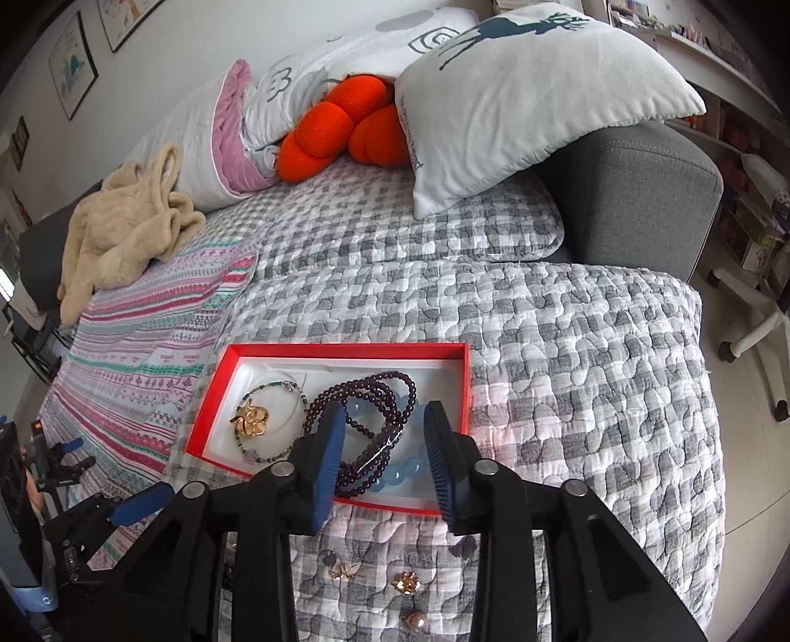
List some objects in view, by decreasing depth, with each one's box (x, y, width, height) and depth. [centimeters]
orange plush cushion: [349, 104, 61, 63]; 46.5 cm
red box: [186, 343, 284, 173]; 19.8 cm
gold brooch: [230, 399, 40, 38]; 18.9 cm
gold brooch: [329, 562, 32, 19]; 14.8 cm
light blue bead bracelet: [356, 397, 73, 95]; 14.4 cm
gold brooch: [391, 571, 31, 25]; 13.4 cm

